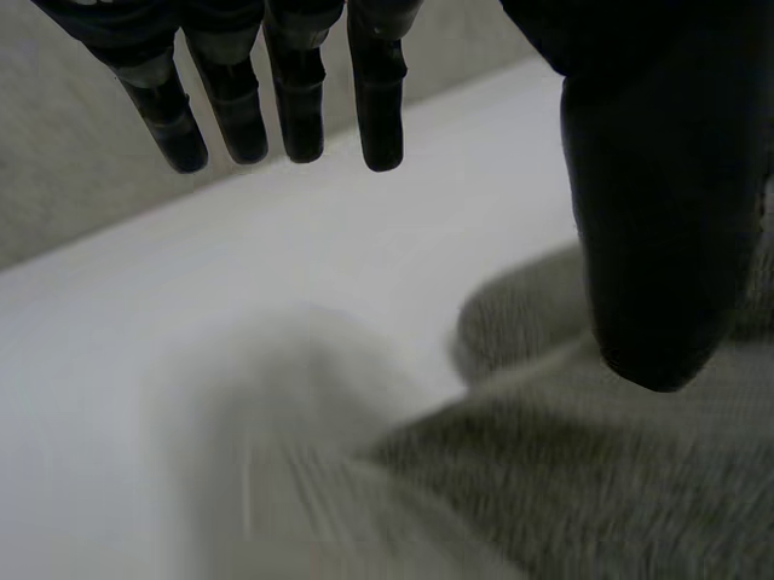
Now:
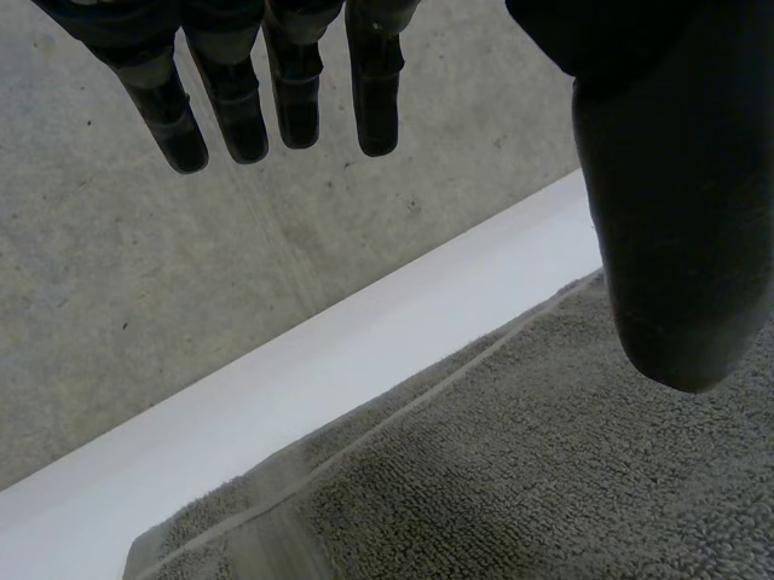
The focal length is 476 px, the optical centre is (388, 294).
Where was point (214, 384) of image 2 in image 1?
[111, 241]
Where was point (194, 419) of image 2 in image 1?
[86, 274]
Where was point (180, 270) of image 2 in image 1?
[70, 107]
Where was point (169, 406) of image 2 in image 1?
[59, 259]
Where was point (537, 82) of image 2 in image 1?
out of view
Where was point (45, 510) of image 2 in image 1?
out of view
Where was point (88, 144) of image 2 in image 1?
out of view
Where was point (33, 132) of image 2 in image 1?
out of view
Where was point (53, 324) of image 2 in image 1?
out of view
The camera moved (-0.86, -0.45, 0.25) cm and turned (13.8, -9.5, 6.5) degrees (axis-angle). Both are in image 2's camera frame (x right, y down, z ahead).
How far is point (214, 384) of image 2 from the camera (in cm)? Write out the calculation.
In image 1: (111, 241)
Lens distortion: small
Without the rotation = (111, 241) rotated by (-13.8, 9.5, -6.5) degrees = (209, 381)
Shift in x = 209 - 214 = -5 px, too small to triangulate
Estimated depth ≈ 54.5 cm
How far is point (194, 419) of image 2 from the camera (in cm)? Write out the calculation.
In image 1: (86, 274)
Lens distortion: small
Without the rotation = (86, 274) rotated by (-13.8, 9.5, -6.5) degrees = (187, 415)
Shift in x = 187 - 194 = -7 px, too small to triangulate
Estimated depth ≈ 46.8 cm
